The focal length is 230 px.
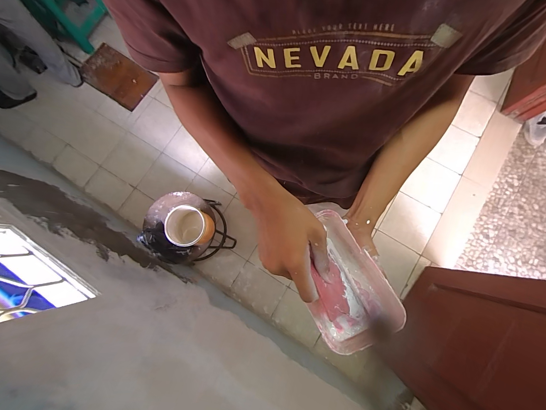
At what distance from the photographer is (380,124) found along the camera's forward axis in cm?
28.1

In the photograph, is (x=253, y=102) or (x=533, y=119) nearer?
(x=253, y=102)

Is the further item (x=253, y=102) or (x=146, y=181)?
(x=146, y=181)

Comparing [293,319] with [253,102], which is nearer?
[253,102]

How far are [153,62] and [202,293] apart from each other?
3.643ft

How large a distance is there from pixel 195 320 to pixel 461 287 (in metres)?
1.202

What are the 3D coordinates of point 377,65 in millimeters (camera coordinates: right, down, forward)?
(91, -121, 202)

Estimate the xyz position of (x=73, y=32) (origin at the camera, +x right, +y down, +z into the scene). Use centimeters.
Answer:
(-155.0, -133.5, 179.8)

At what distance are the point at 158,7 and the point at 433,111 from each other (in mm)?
369

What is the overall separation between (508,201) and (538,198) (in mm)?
187

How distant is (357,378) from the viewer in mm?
1364

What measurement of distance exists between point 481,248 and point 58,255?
220.1 cm

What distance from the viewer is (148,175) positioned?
1.567 meters

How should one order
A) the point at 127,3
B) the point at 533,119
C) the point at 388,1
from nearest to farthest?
the point at 388,1 < the point at 127,3 < the point at 533,119

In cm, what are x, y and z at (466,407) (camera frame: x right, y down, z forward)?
(64.8, 68.0, 77.6)

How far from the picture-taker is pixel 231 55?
0.714ft

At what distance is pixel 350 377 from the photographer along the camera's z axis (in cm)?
138.9

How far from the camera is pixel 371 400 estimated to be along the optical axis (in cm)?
121.2

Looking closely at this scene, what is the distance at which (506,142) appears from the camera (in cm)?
157.0

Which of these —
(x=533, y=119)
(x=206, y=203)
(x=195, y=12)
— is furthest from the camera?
(x=533, y=119)

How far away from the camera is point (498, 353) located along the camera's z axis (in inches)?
31.01

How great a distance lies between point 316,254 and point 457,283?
48.79 inches

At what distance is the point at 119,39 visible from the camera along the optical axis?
1.876m
